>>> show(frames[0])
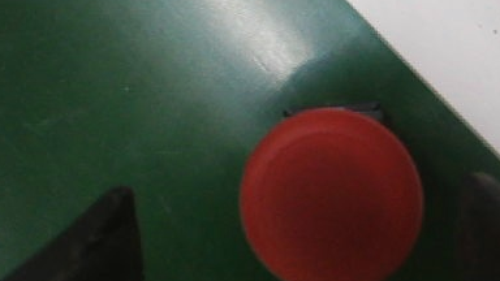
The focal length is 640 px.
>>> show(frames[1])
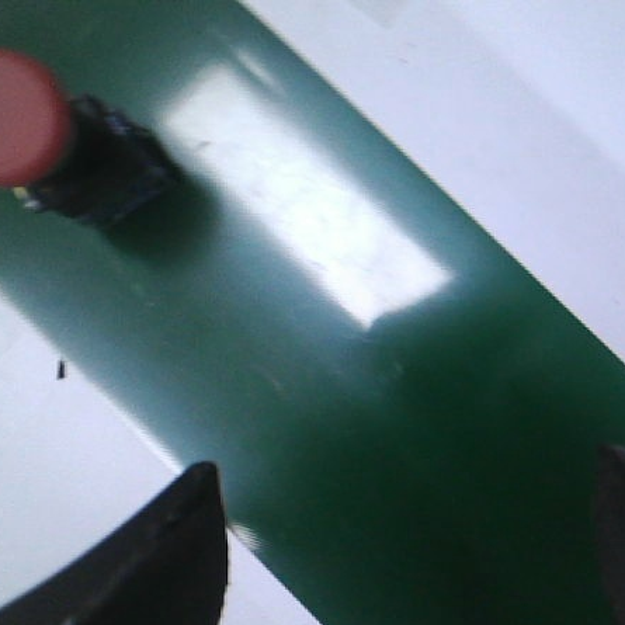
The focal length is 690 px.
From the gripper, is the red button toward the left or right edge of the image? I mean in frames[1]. left
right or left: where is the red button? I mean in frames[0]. right
